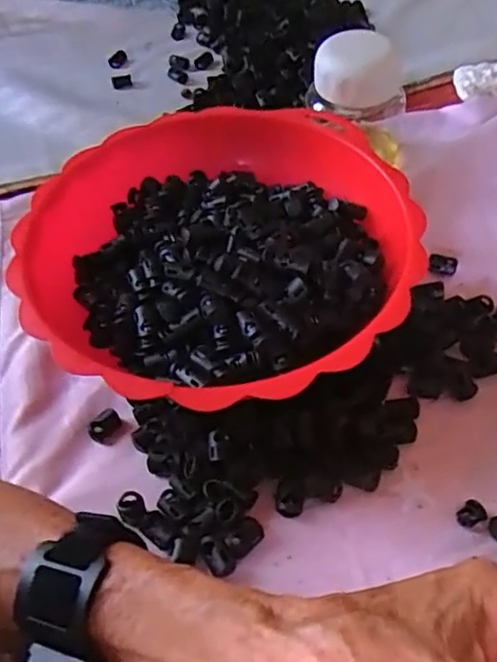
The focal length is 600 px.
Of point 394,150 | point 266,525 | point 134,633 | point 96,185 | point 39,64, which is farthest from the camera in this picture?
point 39,64

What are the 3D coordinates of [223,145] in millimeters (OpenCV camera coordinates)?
(-18, -134, 432)

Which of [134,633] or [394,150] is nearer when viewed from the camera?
[134,633]

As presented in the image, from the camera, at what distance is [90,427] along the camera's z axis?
0.365 meters

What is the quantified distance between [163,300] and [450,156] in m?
0.280

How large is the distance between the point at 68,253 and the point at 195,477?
175 millimetres

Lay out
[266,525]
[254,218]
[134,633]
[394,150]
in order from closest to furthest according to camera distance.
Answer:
[134,633] → [266,525] → [254,218] → [394,150]

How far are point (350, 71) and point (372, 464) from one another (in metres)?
0.271

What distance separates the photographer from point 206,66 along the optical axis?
59.9 centimetres

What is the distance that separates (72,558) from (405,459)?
186 millimetres

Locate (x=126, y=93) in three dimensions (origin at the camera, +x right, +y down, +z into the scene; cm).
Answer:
(-12.0, -23.3, 58.6)

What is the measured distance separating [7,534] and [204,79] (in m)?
0.457

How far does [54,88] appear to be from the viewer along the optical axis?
59.1 cm

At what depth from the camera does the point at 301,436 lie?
339 millimetres

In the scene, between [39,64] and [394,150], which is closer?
[394,150]

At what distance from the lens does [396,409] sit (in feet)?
1.169

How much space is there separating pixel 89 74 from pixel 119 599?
52.3 cm

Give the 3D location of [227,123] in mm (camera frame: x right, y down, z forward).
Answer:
(-15, -149, 429)

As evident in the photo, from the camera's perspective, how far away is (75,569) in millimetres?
246

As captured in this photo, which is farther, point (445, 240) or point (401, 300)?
point (445, 240)

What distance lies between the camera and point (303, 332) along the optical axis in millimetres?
341

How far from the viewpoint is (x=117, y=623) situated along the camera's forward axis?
0.235m

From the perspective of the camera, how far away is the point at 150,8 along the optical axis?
0.676 m
